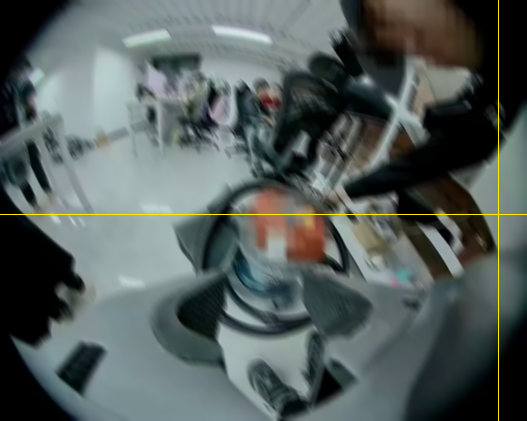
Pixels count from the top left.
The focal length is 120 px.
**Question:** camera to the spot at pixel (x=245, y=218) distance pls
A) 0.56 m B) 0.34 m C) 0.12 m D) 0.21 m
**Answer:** B) 0.34 m

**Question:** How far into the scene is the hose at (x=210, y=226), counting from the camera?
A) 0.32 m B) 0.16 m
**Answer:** A) 0.32 m

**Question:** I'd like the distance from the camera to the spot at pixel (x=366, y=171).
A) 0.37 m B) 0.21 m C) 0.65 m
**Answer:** C) 0.65 m

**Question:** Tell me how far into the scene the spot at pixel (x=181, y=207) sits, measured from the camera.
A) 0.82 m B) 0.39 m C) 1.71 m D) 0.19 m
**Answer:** A) 0.82 m

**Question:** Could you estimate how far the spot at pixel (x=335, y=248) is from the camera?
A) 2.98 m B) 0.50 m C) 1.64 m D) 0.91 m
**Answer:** D) 0.91 m

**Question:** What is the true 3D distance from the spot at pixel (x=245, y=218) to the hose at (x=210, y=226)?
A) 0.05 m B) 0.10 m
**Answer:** B) 0.10 m

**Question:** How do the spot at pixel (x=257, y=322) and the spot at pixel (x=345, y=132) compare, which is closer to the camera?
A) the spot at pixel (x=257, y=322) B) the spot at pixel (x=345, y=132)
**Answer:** A) the spot at pixel (x=257, y=322)

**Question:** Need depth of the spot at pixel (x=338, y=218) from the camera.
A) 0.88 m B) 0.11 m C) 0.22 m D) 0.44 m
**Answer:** A) 0.88 m

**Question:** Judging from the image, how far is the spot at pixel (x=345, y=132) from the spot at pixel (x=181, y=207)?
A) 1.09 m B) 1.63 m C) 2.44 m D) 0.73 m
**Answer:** B) 1.63 m

